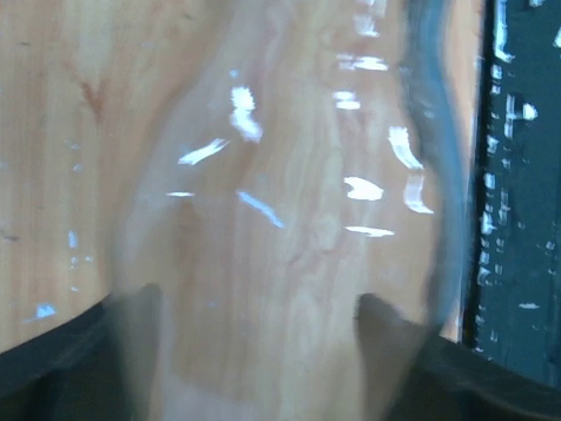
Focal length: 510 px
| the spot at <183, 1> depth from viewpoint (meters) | 0.27 |
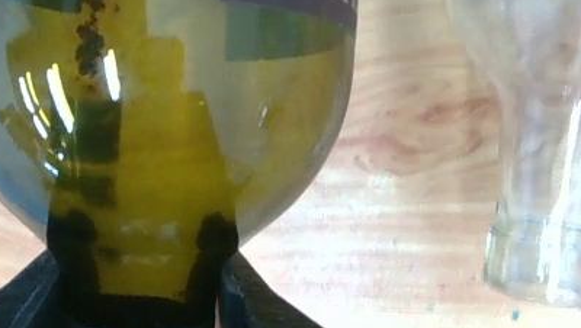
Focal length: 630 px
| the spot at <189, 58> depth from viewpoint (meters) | 0.10 |
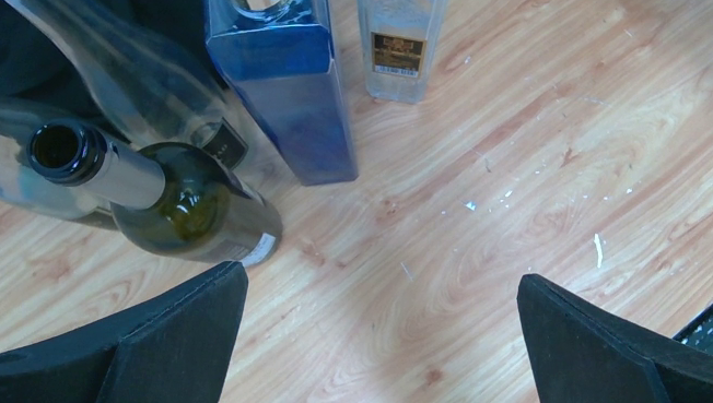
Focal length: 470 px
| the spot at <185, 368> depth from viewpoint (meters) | 0.11 |
